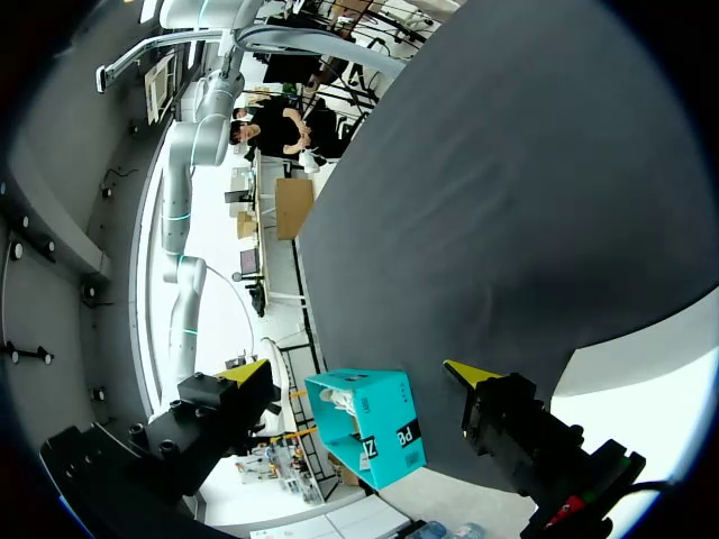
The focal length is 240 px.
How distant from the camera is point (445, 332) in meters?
0.427

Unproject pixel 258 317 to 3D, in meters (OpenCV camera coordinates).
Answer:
(-1.374, 0.588, 3.089)

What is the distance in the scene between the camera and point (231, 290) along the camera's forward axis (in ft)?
9.926

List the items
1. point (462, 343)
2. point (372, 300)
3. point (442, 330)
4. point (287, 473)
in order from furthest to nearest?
point (287, 473) → point (372, 300) → point (442, 330) → point (462, 343)

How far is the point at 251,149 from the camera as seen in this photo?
10.922 feet

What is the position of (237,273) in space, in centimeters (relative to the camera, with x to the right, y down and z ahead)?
(-143.0, -2.1, 258.9)

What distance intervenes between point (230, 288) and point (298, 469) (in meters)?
2.673

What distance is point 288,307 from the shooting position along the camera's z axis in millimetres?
3346

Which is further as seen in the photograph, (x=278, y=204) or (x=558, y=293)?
(x=278, y=204)

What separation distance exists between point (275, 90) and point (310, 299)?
4682 millimetres

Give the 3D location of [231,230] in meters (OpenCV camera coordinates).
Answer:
(-1.962, -0.697, 3.311)

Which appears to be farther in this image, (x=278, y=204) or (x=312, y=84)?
(x=278, y=204)

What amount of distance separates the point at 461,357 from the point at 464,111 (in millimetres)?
454

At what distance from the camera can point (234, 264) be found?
3182 millimetres

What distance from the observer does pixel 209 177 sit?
333.2cm

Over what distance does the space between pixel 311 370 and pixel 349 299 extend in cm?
288.3

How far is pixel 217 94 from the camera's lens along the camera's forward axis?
466 mm

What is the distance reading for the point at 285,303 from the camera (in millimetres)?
3340

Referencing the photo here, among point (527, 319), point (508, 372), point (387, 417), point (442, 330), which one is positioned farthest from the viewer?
point (387, 417)

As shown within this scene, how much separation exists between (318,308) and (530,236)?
0.880m

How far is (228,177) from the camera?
3525mm

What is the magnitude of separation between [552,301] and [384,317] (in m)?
0.413

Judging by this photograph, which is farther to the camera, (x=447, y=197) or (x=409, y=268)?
(x=409, y=268)
